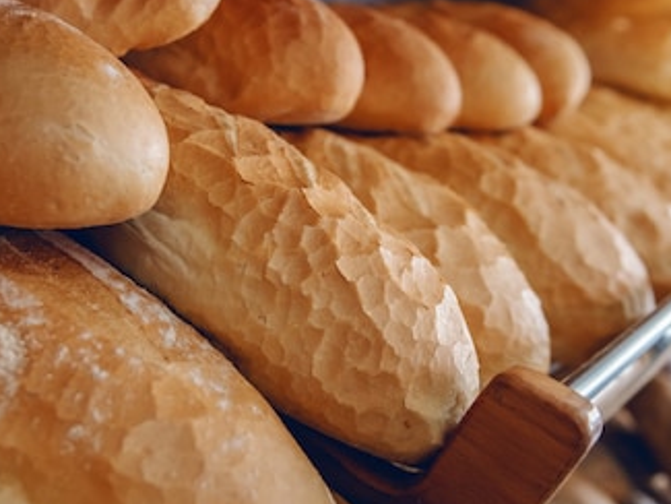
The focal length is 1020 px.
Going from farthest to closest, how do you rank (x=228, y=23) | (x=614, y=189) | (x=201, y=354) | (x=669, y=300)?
(x=614, y=189) > (x=669, y=300) > (x=228, y=23) > (x=201, y=354)

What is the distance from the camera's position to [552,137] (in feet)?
4.15

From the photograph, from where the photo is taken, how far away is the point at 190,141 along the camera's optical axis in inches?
26.1

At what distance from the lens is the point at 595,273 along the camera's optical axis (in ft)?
3.15

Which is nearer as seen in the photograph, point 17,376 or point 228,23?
point 17,376

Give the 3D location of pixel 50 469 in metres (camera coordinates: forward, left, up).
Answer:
(0.48, 0.14, -0.10)

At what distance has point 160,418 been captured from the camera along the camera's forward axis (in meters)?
0.50

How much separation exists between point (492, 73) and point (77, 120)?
29.2 inches

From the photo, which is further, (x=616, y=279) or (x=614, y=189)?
(x=614, y=189)

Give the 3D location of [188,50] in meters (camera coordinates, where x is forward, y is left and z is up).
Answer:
(0.81, 0.12, 0.16)

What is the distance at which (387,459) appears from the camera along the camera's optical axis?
643mm

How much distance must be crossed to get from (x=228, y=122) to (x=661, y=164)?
2.90 feet

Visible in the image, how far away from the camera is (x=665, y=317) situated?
0.91 meters

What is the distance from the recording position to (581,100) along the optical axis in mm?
1464

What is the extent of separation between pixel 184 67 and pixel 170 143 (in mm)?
163

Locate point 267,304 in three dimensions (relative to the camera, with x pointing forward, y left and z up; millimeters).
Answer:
(617, 42, -32)

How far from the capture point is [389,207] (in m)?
0.85

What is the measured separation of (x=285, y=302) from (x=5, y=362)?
7.1 inches

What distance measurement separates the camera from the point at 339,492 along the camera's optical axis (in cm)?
65

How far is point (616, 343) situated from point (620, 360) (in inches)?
1.2

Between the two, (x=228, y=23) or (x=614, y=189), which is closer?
(x=228, y=23)

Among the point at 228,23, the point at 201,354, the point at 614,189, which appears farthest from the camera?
the point at 614,189

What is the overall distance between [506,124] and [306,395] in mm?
668
